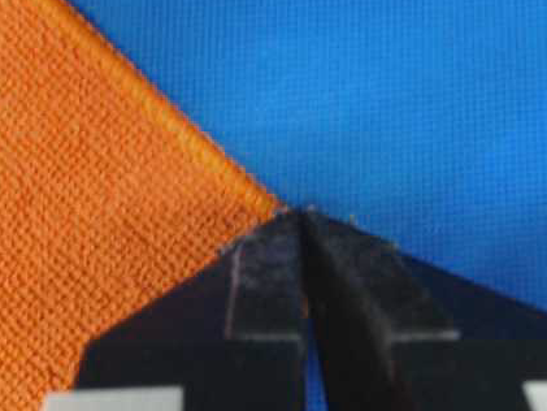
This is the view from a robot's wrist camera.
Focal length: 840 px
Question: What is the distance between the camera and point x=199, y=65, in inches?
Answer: 6.6 inches

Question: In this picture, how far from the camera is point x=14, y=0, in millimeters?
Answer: 160 millimeters

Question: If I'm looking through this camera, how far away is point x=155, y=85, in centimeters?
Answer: 16.9 centimeters

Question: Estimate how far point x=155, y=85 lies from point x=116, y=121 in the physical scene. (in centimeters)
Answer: 1.2 centimeters

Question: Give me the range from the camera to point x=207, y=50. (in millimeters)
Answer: 164 millimeters

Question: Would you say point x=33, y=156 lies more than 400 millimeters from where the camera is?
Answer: No

